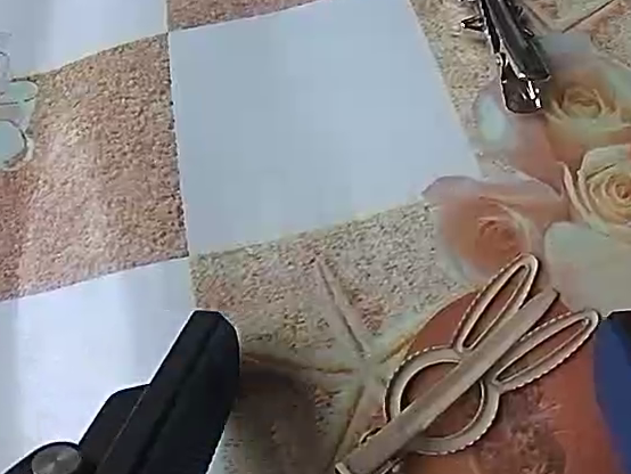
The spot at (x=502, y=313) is 0cm above the work surface.
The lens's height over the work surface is 12cm.
